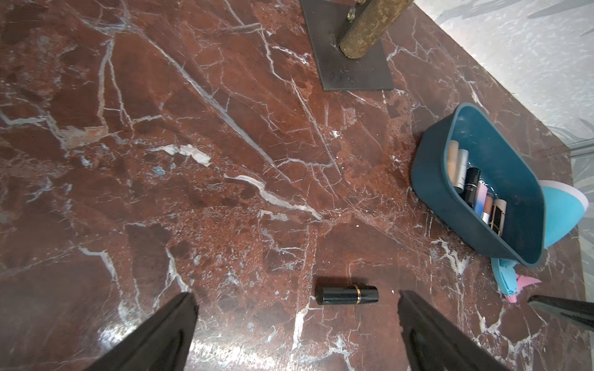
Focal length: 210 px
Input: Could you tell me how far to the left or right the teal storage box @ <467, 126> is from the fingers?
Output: right by 29 cm
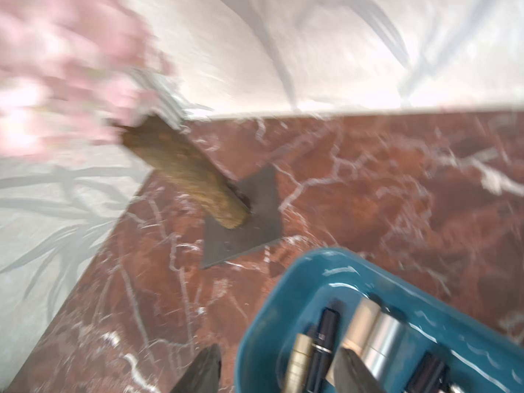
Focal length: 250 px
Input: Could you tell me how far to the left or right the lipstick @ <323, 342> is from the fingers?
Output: right by 5 cm
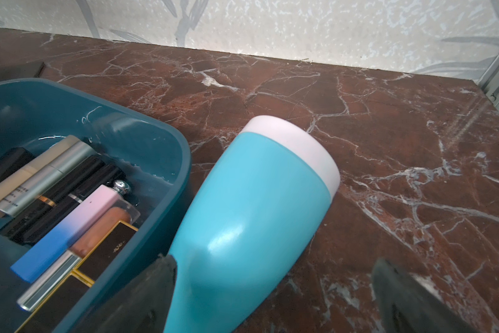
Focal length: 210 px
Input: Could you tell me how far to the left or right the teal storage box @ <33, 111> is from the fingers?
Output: left by 26 cm
